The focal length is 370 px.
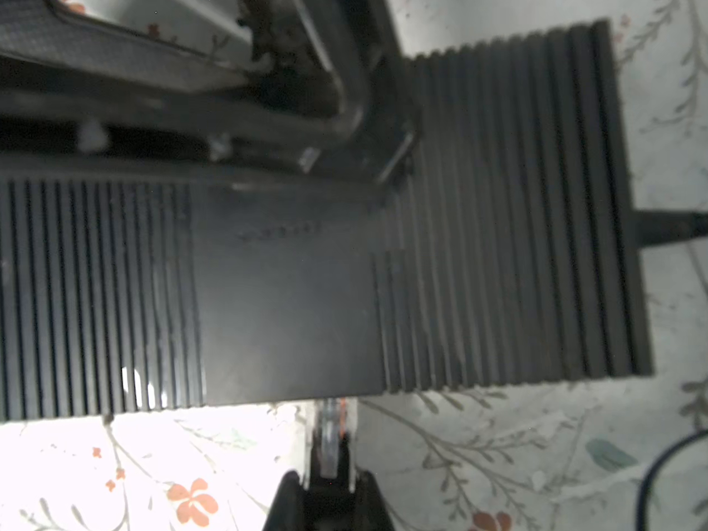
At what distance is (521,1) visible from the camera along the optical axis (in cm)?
10.4

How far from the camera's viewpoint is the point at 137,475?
11.0 centimetres

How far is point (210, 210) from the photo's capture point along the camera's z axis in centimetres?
8.2

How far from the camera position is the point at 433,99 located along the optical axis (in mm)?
81

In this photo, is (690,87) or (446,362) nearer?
(446,362)

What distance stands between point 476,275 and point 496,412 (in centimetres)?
4.7

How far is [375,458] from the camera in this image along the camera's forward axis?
107mm

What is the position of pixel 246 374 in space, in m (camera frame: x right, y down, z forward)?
(-0.024, 0.023, 0.081)

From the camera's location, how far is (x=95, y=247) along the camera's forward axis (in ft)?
0.273

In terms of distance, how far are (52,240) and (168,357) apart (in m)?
0.038

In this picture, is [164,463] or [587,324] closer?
[587,324]

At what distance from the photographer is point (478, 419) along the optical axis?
0.346 ft

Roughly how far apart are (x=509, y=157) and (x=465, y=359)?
0.039 m

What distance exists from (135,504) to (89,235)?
0.267 ft

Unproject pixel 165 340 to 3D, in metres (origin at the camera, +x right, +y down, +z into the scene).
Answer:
(-0.043, 0.016, 0.082)

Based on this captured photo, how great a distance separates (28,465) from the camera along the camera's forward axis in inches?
4.41

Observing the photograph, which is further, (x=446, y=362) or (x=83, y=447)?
(x=83, y=447)
